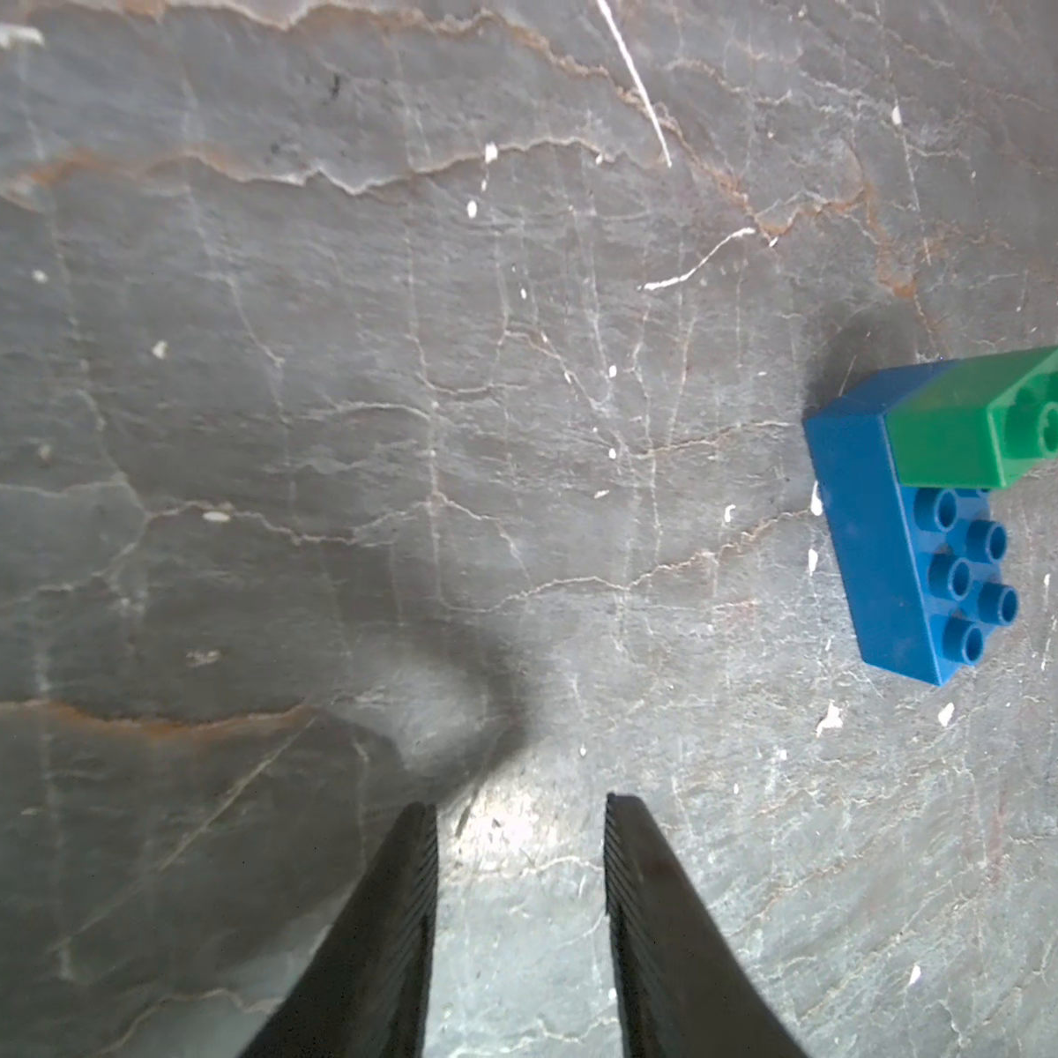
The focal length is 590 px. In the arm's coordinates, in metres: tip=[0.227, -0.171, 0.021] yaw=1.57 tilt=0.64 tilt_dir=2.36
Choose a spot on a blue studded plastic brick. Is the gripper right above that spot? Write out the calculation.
Blue studded plastic brick: pixel (921, 541)
Going straight down, the gripper lands at: (489, 804)
Gap right in the image ≈ 0.096 m
Gap up in the image ≈ 0.042 m
Image right, in the arm's axes = (cos(yaw), sin(yaw)) = (cos(1.57), sin(1.57)) = (0.001, 1.000)
Image up, in the arm's axes = (-sin(yaw), cos(yaw)) = (-1.000, 0.001)
Move = gap right · image right + gap up · image up = 0.096 · (0.001, 1.000) + 0.042 · (-1.000, 0.001) = (-0.042, 0.096) m
Goal = tip + move = (0.227, -0.171) + (-0.042, 0.096) = (0.185, -0.075) m
Distance to move = √((-0.042)² + 0.096²) = 0.105 m
Lined up (within 0.02 m)? 0.105 ≥ 0.02, so no
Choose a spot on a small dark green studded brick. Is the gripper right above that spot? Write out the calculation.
Small dark green studded brick: pixel (992, 416)
Going straight down, the gripper lands at: (489, 804)
Gap right in the image ≈ 0.081 m
Gap up in the image ≈ 0.065 m
Image right, in the arm's axes = (cos(yaw), sin(yaw)) = (cos(1.57), sin(1.57)) = (0.001, 1.000)
Image up, in the arm's axes = (-sin(yaw), cos(yaw)) = (-1.000, 0.001)
Move = gap right · image right + gap up · image up = 0.081 · (0.001, 1.000) + 0.065 · (-1.000, 0.001) = (-0.065, 0.081) m
Goal = tip + move = (0.227, -0.171) + (-0.065, 0.081) = (0.162, -0.090) m
Distance to move = √((-0.065)² + 0.081²) = 0.104 m
Lined up (within 0.02 m)? 0.104 ≥ 0.02, so no
